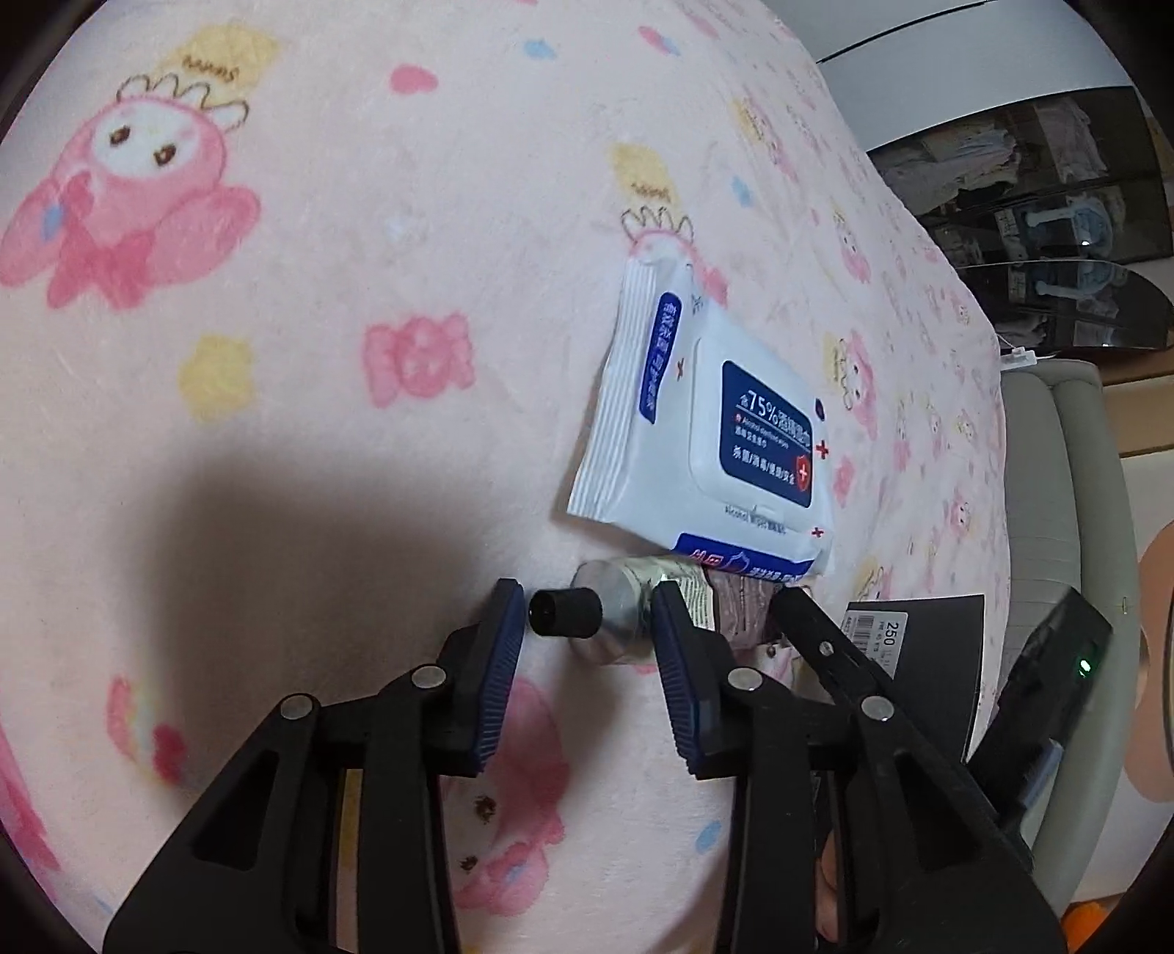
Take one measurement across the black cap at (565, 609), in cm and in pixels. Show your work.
Physical span ~ 1.2 cm
Edge pixels: (565, 588), (565, 637)
Span in pixels = 637 - 588 = 49 px
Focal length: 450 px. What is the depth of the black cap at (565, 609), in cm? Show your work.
Distance = focal length * physical span / span in pixels = 450 * 1.2 / 49 = 11.0 cm
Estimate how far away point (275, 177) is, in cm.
7.1
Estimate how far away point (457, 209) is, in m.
0.103
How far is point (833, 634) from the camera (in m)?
0.150
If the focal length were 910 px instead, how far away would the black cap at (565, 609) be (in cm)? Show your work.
Distance = focal length * physical span / span in pixels = 910 * 1.2 / 49 = 22.3 cm
